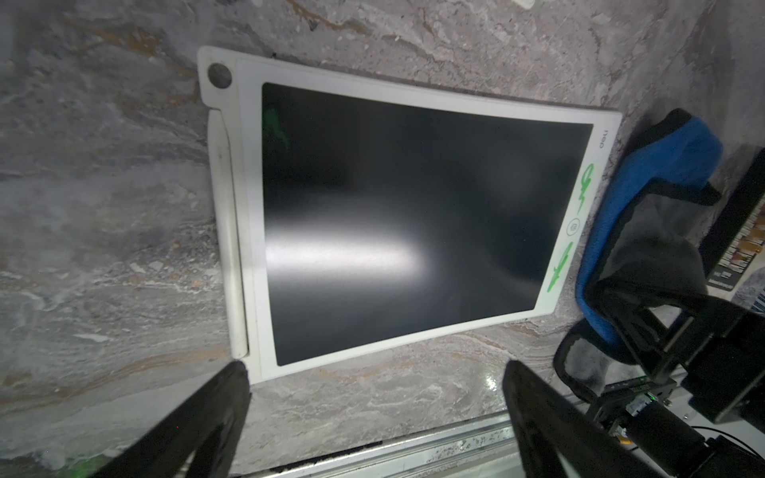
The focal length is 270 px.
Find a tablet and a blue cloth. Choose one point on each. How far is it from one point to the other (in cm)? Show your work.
Tablet: at (402, 201), depth ≈ 15.4 cm
Blue cloth: at (681, 160), depth ≈ 20.6 cm
Difference across the image ≈ 22.3 cm
Depth difference = 20.6 - 15.4 = 5.2 cm
Total distance = sqrt(difference across the image^2 + depth difference^2) = sqrt(22.3^2 + 5.2^2) = 22.9 cm
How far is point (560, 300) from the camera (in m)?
0.246
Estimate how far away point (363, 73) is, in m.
0.125
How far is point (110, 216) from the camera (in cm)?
11.1
